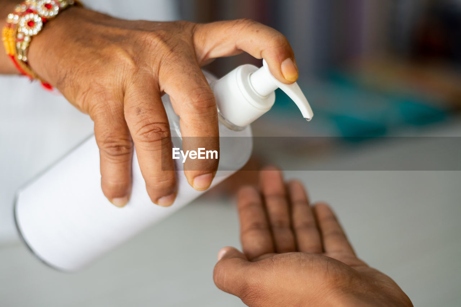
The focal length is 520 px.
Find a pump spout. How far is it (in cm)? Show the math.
Location: (272, 84)
Endpoints: (253, 73), (313, 114)
Apparent size = √((313 - 253)² + (114 - 73)²) = 73 px
Actual size ≈ 4.2 cm
Depth = focal length · actual size / apparent size = 520 · 4.2 / 73 = 29.9 cm
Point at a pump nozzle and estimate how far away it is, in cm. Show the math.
Location: (253, 95)
Endpoints: (215, 93), (305, 96)
Apparent size = √((305 - 215)² + (96 - 93)²) = 90 px
Actual size ≈ 5.3 cm
Depth = focal length · actual size / apparent size = 520 · 5.3 / 90 = 30.6 cm
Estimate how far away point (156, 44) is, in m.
0.314
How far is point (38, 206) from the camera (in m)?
0.354
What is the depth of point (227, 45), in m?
0.332
